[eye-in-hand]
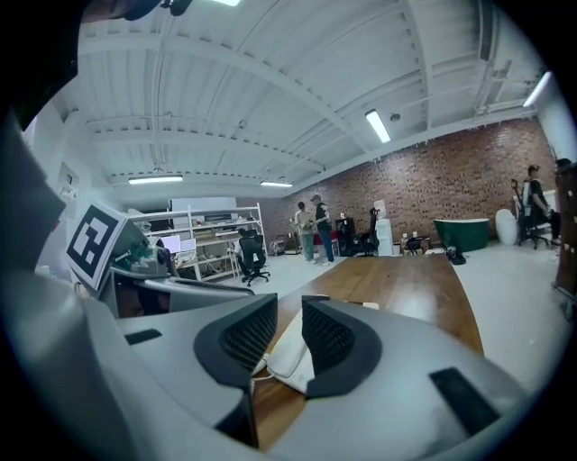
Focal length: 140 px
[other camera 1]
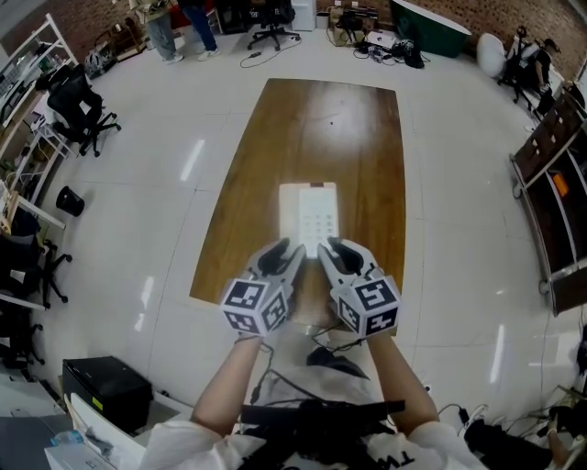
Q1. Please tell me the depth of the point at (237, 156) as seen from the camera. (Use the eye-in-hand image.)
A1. 268cm.

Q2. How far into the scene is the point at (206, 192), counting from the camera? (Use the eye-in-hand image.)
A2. 342cm.

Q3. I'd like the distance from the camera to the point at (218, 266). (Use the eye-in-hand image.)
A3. 339cm.

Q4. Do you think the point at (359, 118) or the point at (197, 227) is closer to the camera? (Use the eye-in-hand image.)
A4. The point at (359, 118).

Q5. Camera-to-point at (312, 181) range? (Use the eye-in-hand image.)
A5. 424cm.

